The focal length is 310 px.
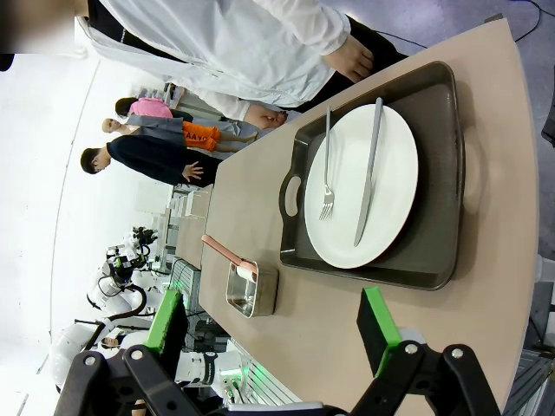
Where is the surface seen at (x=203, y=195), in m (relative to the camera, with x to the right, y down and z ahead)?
(-0.523, -0.125, 2.146)

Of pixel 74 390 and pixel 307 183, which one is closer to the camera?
pixel 74 390

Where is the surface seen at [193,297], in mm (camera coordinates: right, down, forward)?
(-595, 590, 2105)

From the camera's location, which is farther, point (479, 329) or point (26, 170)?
point (26, 170)

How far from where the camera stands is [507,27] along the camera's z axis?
264 mm

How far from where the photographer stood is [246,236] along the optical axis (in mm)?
882

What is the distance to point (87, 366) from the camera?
0.274 feet

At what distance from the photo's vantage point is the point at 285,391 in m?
0.82

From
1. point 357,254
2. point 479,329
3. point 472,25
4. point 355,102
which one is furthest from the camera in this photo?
point 472,25

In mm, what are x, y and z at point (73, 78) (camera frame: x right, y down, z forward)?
(-3194, -2100, 3847)

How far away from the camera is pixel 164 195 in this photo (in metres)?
4.51

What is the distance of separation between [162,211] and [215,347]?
2700mm

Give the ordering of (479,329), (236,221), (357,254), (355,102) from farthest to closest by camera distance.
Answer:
(236,221) → (355,102) → (357,254) → (479,329)

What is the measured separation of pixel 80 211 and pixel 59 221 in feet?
1.20

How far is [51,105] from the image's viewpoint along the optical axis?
369.8 cm

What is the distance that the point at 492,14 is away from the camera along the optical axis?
102.6 cm

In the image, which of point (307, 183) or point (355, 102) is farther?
point (307, 183)

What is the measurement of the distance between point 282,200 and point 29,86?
518.4 cm

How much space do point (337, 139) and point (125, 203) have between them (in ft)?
14.39

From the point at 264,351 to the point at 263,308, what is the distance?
0.12 meters

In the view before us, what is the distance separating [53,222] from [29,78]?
7.738 feet

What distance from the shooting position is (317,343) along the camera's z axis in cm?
51.5

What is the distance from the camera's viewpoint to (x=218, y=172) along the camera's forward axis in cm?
127.5
